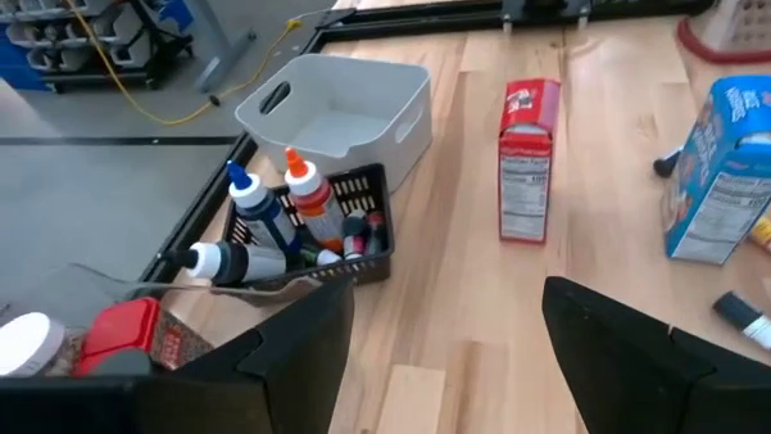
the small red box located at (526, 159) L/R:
right
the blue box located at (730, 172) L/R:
right
